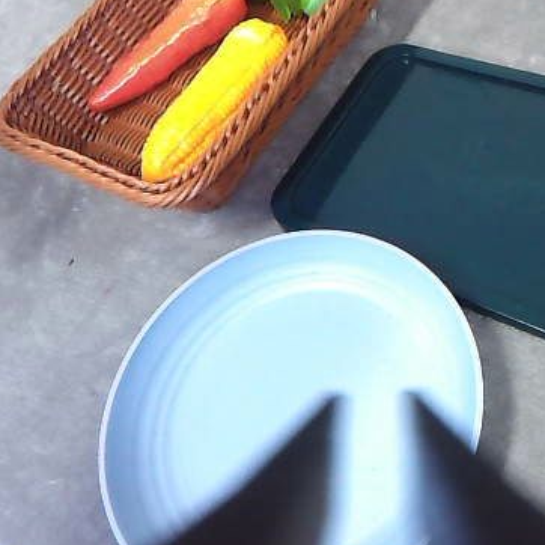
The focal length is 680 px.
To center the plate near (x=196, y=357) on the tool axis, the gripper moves 10.1 centimetres left and 12.8 centimetres down.
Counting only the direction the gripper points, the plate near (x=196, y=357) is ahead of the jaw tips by 23.7 centimetres.
